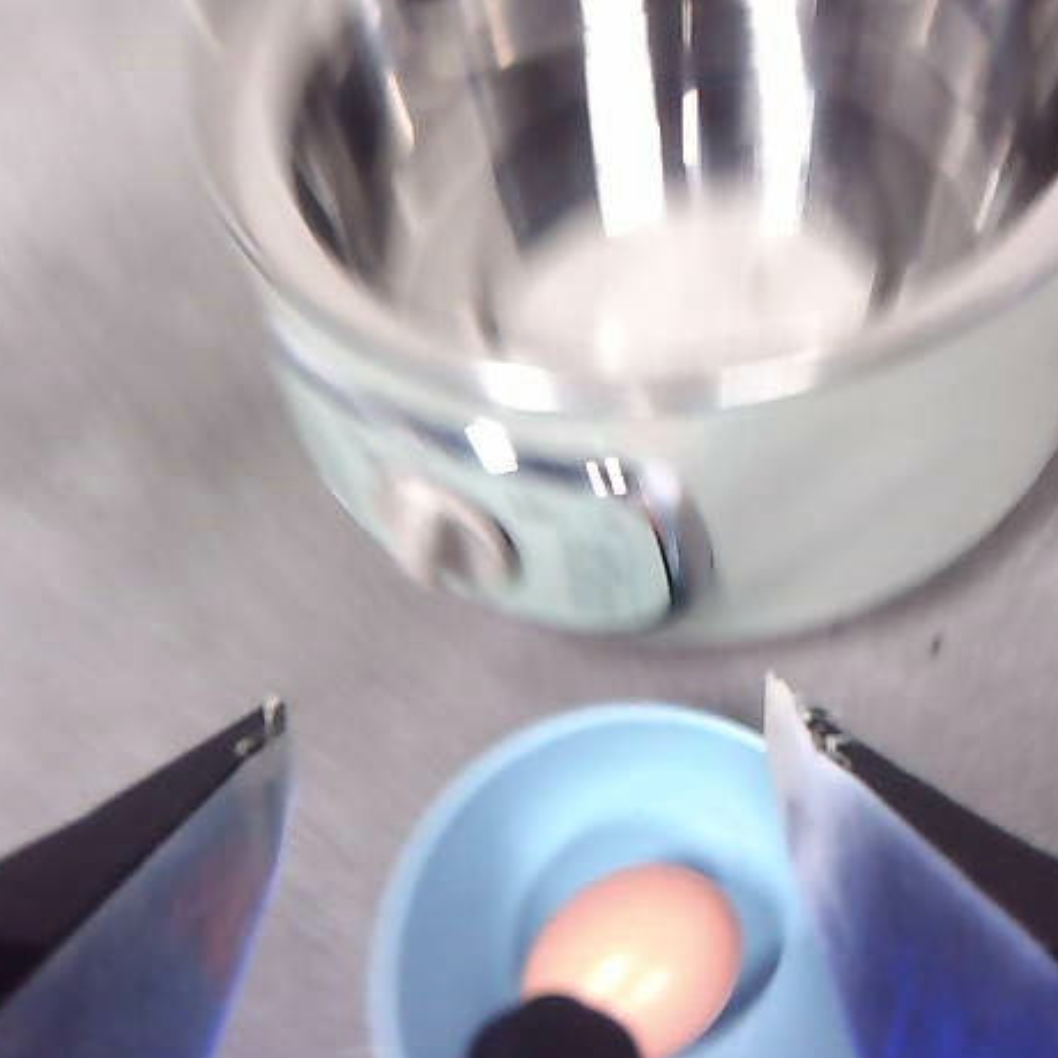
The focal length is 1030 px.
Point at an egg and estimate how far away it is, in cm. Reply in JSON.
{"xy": [645, 946], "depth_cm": 24.9}
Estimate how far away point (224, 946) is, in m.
0.108
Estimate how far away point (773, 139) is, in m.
0.364
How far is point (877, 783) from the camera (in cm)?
10.7
